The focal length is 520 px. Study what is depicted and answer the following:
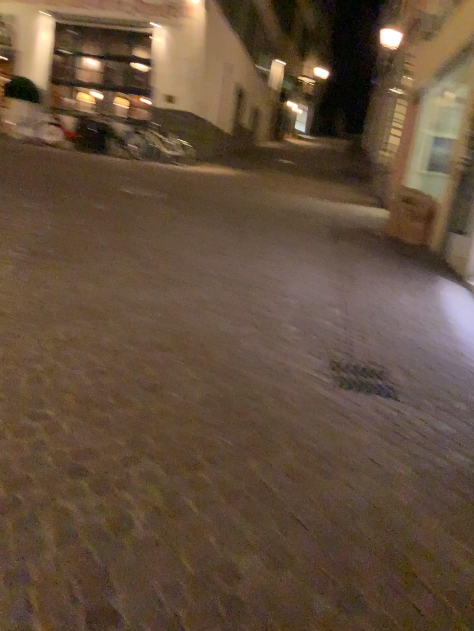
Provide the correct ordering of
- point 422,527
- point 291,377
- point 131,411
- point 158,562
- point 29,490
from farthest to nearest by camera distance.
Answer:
point 291,377 > point 131,411 > point 422,527 > point 29,490 > point 158,562

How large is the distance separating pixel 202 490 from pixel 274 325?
2068mm

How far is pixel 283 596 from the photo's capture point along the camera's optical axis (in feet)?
5.05

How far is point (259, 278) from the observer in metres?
4.97

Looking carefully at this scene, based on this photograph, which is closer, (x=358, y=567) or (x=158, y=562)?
(x=158, y=562)

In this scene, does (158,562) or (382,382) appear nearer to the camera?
(158,562)

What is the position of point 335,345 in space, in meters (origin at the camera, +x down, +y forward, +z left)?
(0.26, 3.73, -0.71)

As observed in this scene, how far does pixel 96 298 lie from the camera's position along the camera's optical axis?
3.76 metres

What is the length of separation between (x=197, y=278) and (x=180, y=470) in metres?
2.76

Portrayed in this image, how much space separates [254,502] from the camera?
6.29ft

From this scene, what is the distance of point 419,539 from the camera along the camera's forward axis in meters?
1.88

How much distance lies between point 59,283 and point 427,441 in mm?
2752

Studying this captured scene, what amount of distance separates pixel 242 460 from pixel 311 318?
218 centimetres

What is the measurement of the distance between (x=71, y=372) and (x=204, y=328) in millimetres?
1135

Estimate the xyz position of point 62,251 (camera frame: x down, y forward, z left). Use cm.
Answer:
(-51, 468, 156)

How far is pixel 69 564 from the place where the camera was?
1528 millimetres

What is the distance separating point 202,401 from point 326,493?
2.68 ft

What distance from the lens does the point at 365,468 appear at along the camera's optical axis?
7.40 feet

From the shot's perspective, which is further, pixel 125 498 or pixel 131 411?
pixel 131 411

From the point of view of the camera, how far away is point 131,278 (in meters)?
4.32

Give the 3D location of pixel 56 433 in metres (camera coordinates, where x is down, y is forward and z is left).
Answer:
(0.52, 2.16, 0.74)

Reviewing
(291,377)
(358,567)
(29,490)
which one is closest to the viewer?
(358,567)

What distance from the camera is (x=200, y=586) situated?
153 cm
